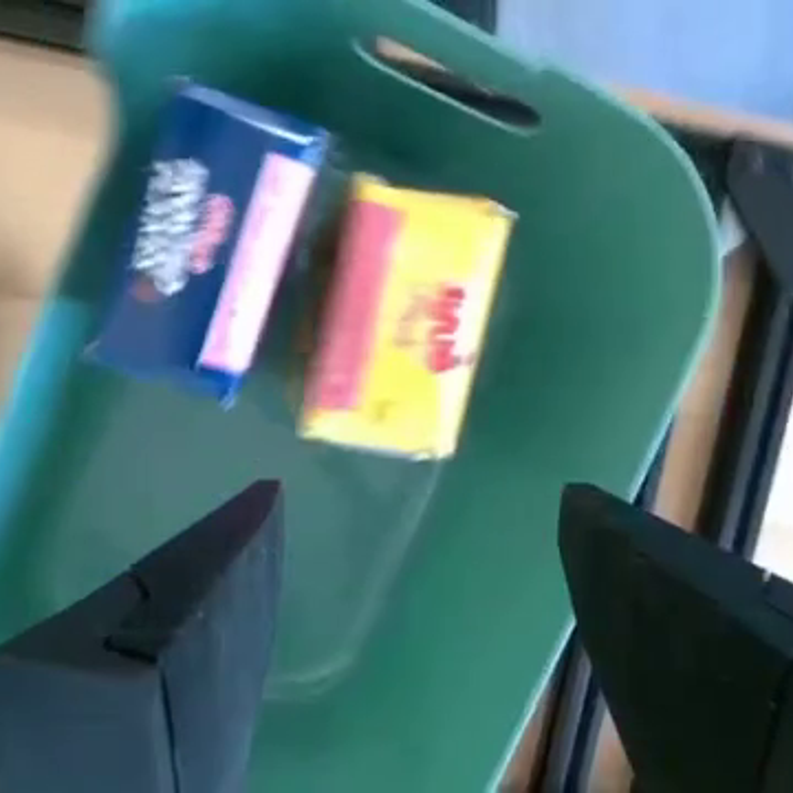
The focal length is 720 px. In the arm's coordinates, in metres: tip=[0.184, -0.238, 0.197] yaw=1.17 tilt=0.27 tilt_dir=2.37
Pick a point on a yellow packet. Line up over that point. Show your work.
Yellow packet: pixel (410, 320)
Spot straight below the gripper: (372, 428)
Error right in the image ≈ 0.009 m
Error up in the image ≈ 0.028 m
Image right, in the arm's axes = (cos(yaw), sin(yaw)) = (cos(1.17), sin(1.17)) = (0.390, 0.921)
Image up, in the arm's axes = (-sin(yaw), cos(yaw)) = (-0.921, 0.390)
Move = error right * image right + error up * image up = 0.009 * (0.390, 0.921) + 0.028 * (-0.921, 0.390) = (-0.022, 0.019) m
New position = tip + move = (0.184, -0.238) + (-0.022, 0.019) = (0.162, -0.219) m
Length of the move = sqrt((-0.022)^2 + 0.019^2) = 0.029 m
Lined up to begin with (within 0.02 m)? 0.029 >= 0.02, so no
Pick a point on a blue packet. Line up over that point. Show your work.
Blue packet: pixel (201, 243)
Spot straight below the gripper: (372, 428)
Error right in the image ≈ -0.044 m
Error up in the image ≈ 0.047 m
Image right, in the arm's axes = (cos(yaw), sin(yaw)) = (cos(1.17), sin(1.17)) = (0.390, 0.921)
Image up, in the arm's axes = (-sin(yaw), cos(yaw)) = (-0.921, 0.390)
Move = error right * image right + error up * image up = -0.044 * (0.390, 0.921) + 0.047 * (-0.921, 0.390) = (-0.060, -0.022) m
New position = tip + move = (0.184, -0.238) + (-0.060, -0.022) = (0.124, -0.260) m
Length of the move = sqrt((-0.060)^2 + (-0.022)^2) = 0.064 m
Lined up to begin with (within 0.02 m)? 0.064 >= 0.02, so no
